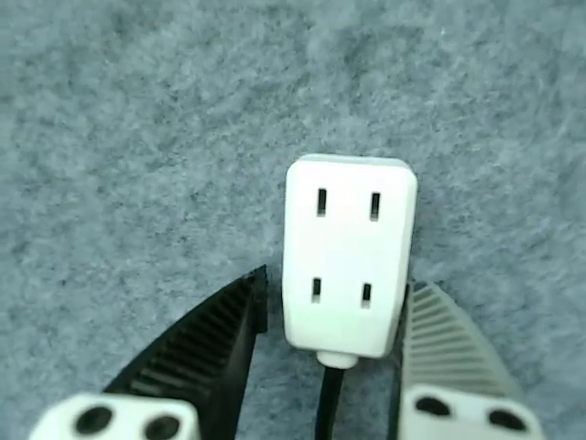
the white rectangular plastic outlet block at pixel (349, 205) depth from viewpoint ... 0.099 meters.
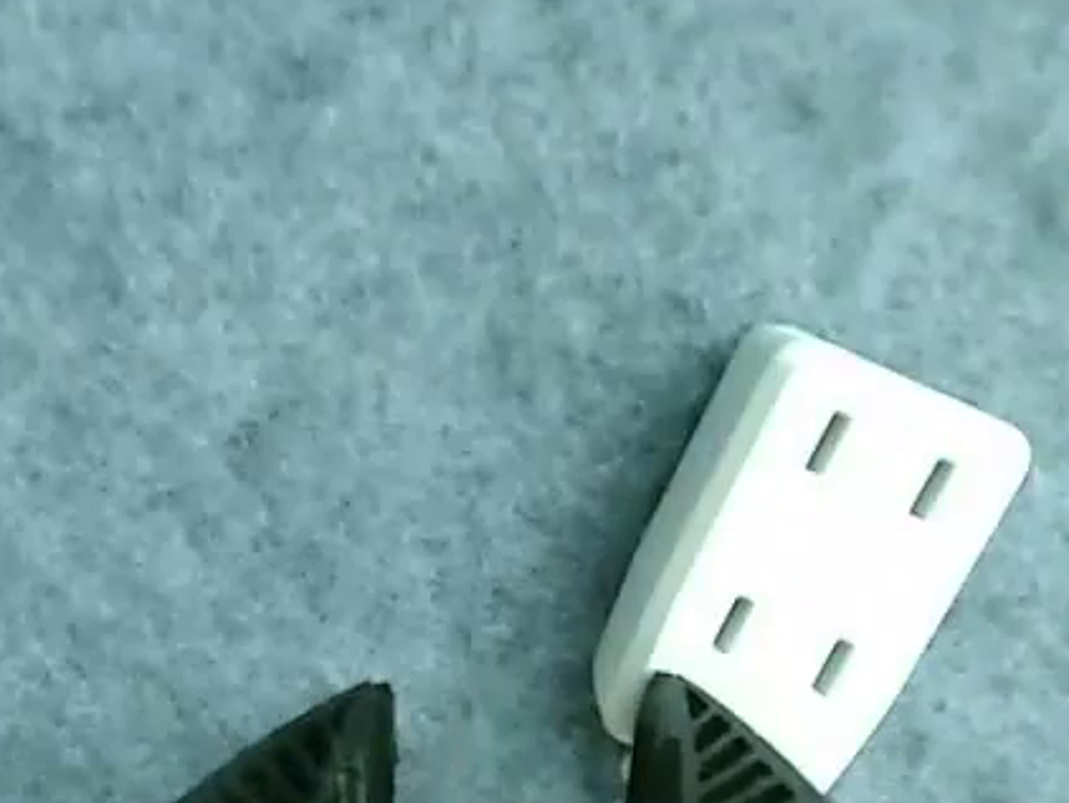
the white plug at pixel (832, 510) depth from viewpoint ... 0.117 meters.
